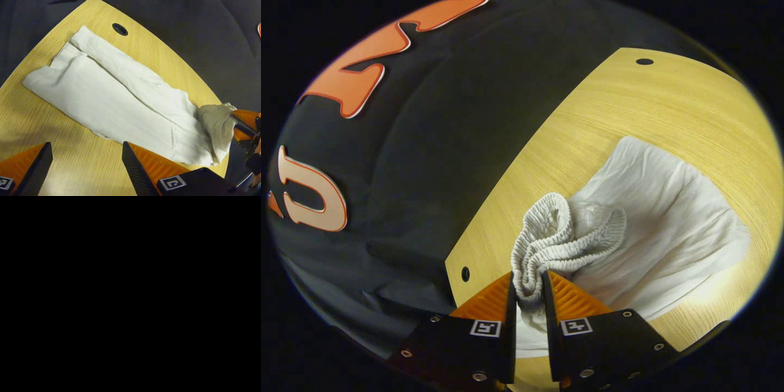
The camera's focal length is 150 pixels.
**Which sits in front relative to the camera, the point at <44, 189> or the white trousers @ <115, 100>? Tell me briefly.**
The closer one is the point at <44, 189>.

**Depth to the point at <192, 73>, please. Tell me briefly.**
That's 705 millimetres.

**What's nearer the camera in this picture, the point at <8, 43> or the point at <162, 20>? Tell me briefly.**
The point at <8, 43> is closer.

**Camera distance of the point at <28, 184>? Tell me briefly.**
The depth is 63 millimetres.

**Measured from the camera, is the point at <66, 74> farther than the point at <193, 84>? True or false?**
False.

**what is distance between the white trousers @ <115, 100> and the point at <8, 43>
Tell me briefly.**
Just about 478 millimetres.

**how far apart the point at <44, 189> and the point at <28, 184>
Tell me briefly.**
138 millimetres

